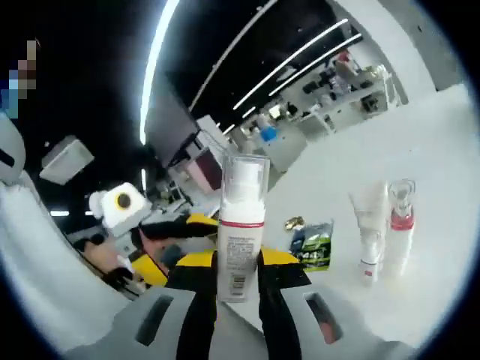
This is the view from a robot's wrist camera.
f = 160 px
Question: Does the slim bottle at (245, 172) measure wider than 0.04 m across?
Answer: No.

